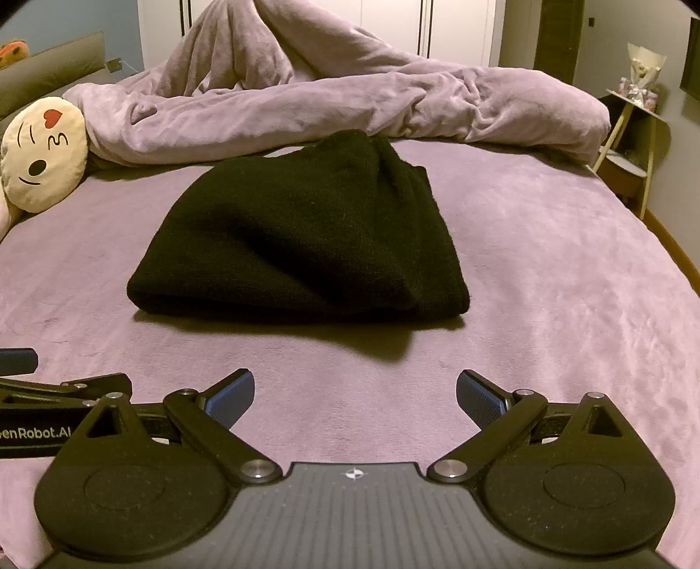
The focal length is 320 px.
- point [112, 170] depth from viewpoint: 58.9 centimetres
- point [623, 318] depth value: 26.9 centimetres
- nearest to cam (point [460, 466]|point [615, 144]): point [460, 466]
